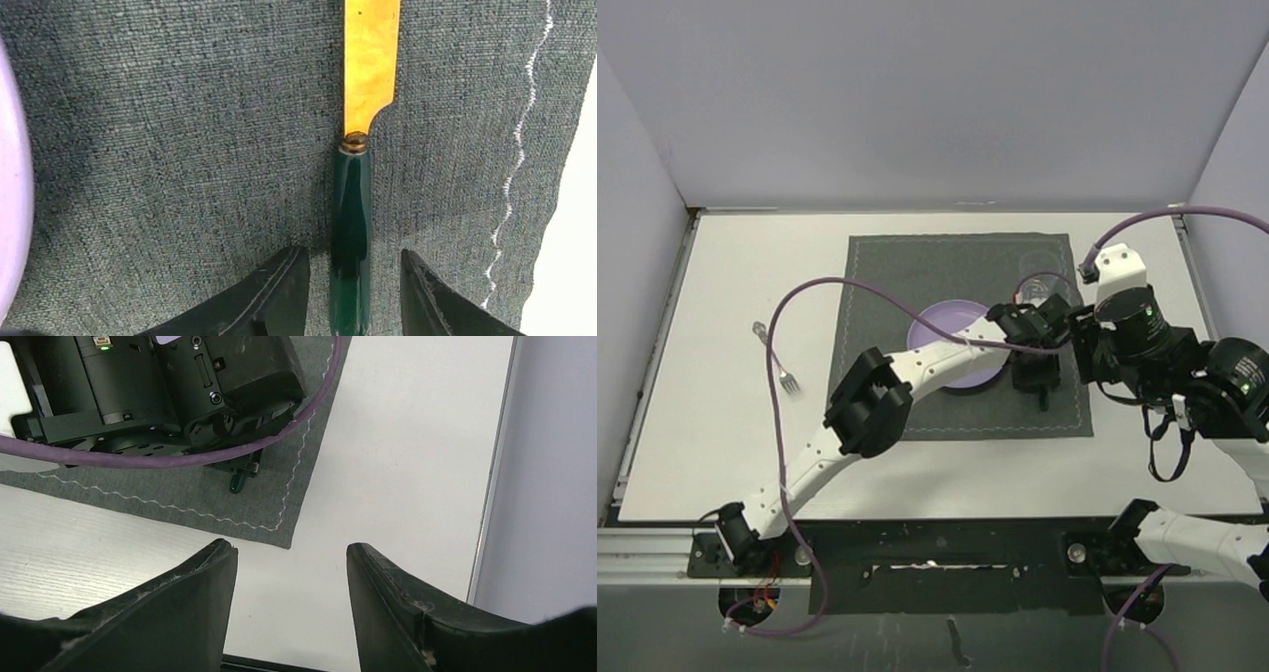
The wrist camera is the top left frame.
- Figure out the distance from the fingertips to the plate located at column 7, row 190.
(A) 196 mm (B) 93 mm
- B
- What distance is the knife located at column 350, row 238 from the robot's fingertips?
- 6 mm
